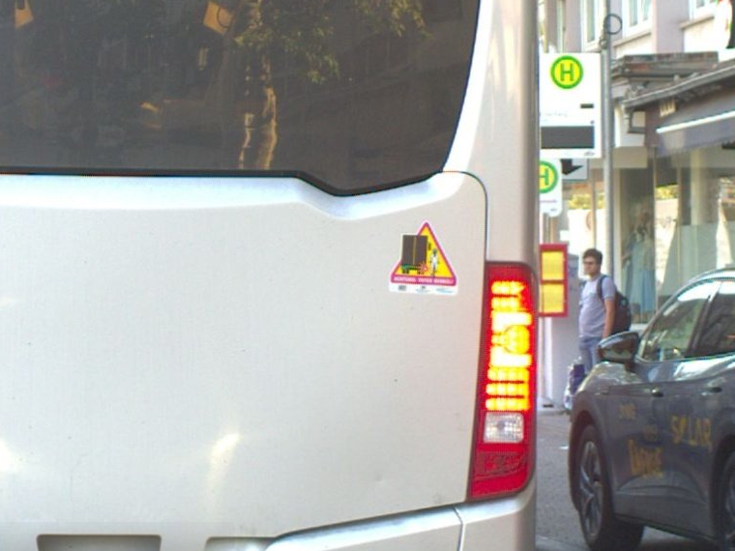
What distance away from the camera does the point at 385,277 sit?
924 cm

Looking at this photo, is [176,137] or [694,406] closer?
[176,137]

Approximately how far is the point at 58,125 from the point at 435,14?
1.09 metres

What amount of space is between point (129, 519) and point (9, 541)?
0.34 meters

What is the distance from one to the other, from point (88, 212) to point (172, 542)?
37.2 inches

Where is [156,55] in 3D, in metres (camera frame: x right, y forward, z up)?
(-0.59, 9.18, 0.61)

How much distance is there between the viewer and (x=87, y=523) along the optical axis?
9193 mm

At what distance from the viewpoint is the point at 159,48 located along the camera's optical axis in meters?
9.18

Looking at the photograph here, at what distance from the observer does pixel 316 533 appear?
9.20m

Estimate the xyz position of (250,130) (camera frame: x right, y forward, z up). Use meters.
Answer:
(-0.32, 9.22, 0.40)

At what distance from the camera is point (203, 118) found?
921cm

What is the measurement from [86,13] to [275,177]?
69 centimetres

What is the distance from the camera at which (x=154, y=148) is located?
30.1 feet

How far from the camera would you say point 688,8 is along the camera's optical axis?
44.4m

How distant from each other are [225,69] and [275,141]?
0.24 m

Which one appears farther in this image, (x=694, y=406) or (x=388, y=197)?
(x=694, y=406)

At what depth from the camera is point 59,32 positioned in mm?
9203

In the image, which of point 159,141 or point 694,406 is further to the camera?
point 694,406

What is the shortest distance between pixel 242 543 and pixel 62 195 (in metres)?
1.09

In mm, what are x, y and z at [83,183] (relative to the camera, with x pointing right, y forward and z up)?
(-789, 9217, 256)

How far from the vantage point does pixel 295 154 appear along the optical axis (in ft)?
30.3
